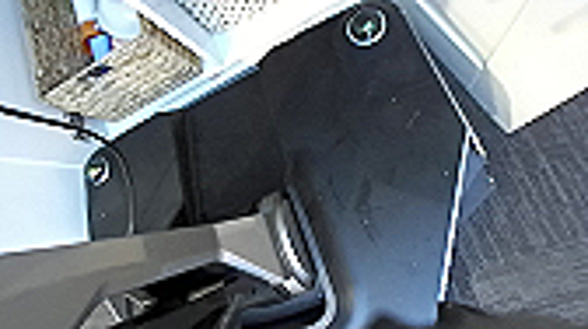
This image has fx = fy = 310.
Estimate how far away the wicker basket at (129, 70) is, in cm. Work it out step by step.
Physical size: about 34.8 cm
Edge pixels: (33, 48), (183, 83)
Size in pixels = sqrt((183 - 33)^2 + (83 - 48)^2) = 154 px
Depth = focal length * physical size / size in pixels = 310 * 34.8 / 154 = 70.1 cm
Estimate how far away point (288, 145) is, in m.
0.45
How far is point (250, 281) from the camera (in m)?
0.29
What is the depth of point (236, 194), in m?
0.50
